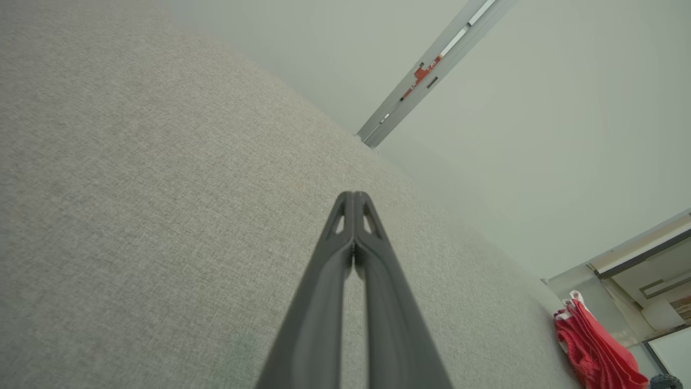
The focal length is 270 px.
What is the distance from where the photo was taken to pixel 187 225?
7.01 inches

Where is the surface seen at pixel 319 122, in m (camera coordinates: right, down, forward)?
(-0.039, -0.095, 0.396)

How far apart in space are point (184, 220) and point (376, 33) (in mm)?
629

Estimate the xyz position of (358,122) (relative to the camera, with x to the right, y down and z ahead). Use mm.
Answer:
(38, -183, 767)

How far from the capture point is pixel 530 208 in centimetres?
86.5

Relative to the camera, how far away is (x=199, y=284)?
16.2 cm

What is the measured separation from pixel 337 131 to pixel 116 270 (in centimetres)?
32.2

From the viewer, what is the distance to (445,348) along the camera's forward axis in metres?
0.247

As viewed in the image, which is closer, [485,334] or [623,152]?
[485,334]

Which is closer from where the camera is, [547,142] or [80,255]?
[80,255]

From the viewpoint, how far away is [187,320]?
14.8cm

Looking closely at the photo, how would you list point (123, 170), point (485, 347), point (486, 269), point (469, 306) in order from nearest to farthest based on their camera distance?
1. point (123, 170)
2. point (485, 347)
3. point (469, 306)
4. point (486, 269)

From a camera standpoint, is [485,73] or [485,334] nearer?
[485,334]

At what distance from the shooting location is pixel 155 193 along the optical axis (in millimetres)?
178

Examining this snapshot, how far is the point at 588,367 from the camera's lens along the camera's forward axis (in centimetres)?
35.1

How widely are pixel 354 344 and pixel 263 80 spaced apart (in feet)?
1.150

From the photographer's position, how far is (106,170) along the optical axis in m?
0.168

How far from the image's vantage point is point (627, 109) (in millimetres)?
656

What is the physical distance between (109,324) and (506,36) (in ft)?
2.652

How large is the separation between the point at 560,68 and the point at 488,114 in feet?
0.616

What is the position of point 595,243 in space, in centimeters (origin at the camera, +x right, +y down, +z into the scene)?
(90.9, 21.3, 92.1)

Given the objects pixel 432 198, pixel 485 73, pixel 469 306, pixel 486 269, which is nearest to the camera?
pixel 469 306

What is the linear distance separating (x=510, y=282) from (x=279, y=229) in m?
0.431
